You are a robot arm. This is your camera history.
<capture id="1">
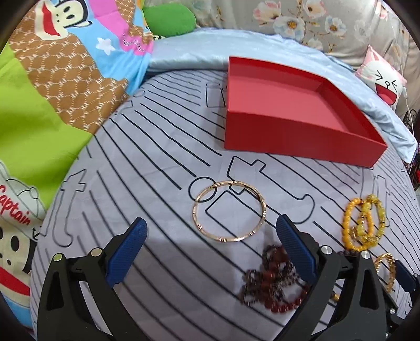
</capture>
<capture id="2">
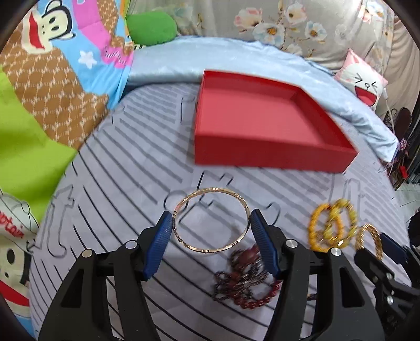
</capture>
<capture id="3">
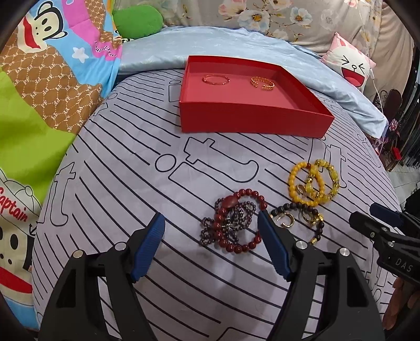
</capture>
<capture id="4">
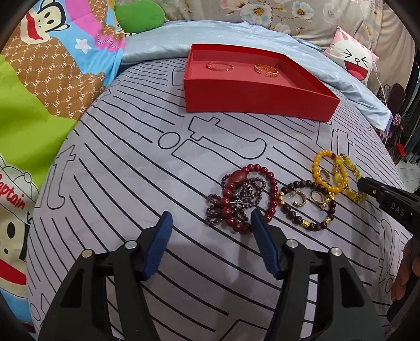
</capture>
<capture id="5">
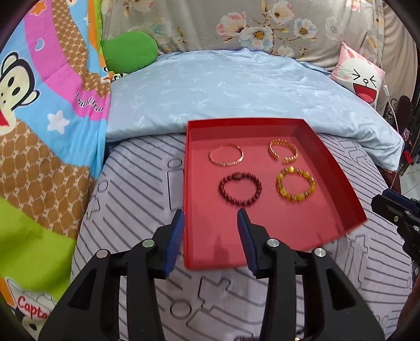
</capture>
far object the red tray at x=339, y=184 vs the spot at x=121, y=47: the spot at x=121, y=47
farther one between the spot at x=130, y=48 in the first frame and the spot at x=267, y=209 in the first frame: the spot at x=130, y=48 in the first frame
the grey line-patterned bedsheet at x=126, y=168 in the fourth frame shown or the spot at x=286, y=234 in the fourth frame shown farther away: the grey line-patterned bedsheet at x=126, y=168 in the fourth frame shown
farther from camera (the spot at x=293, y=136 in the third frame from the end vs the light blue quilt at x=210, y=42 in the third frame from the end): the light blue quilt at x=210, y=42 in the third frame from the end
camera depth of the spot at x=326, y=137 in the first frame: 0.136 m
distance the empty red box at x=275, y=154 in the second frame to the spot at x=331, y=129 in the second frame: 0.164 m
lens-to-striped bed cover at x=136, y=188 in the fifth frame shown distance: 0.246 m
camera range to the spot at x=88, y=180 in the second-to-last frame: 0.140 m
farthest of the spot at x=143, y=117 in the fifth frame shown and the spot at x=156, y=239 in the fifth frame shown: the spot at x=143, y=117 in the fifth frame shown
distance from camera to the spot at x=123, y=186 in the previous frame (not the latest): 0.141 m
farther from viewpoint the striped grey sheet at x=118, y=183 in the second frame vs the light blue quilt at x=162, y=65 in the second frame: the light blue quilt
